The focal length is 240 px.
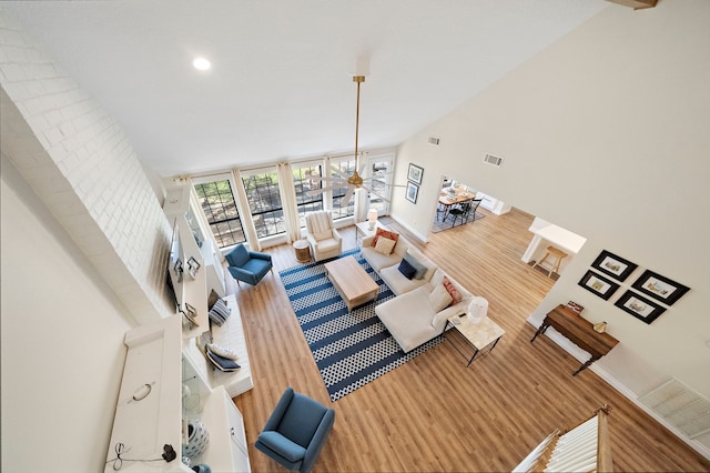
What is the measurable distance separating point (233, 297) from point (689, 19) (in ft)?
21.9

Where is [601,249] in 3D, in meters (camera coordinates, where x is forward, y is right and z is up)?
(3.35, 3.38, -0.17)

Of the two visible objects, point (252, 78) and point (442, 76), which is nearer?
point (252, 78)

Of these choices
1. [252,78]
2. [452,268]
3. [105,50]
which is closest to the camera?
[105,50]

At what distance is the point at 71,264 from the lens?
162 centimetres

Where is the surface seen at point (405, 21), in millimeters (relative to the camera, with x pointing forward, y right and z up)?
(2246, 463, 1969)

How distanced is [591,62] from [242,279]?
6.17m

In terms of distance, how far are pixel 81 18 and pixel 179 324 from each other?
87.2 inches

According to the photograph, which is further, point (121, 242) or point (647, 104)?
point (647, 104)

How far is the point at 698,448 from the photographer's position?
9.69ft

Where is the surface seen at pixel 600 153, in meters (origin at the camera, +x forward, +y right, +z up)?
(3.08, 3.09, 1.04)

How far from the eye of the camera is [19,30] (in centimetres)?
152

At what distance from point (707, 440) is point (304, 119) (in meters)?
6.53

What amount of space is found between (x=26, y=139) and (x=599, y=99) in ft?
16.9

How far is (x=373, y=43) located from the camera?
245 centimetres

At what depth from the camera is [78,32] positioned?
1682 mm

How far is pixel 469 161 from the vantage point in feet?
15.7

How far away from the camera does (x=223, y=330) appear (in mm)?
3963

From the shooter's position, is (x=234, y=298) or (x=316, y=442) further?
(x=234, y=298)

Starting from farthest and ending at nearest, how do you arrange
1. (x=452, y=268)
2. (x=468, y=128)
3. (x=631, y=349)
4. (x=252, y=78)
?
(x=452, y=268)
(x=468, y=128)
(x=631, y=349)
(x=252, y=78)

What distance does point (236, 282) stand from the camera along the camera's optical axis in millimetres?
5328

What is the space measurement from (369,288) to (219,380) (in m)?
2.66

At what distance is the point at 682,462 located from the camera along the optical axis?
290 centimetres
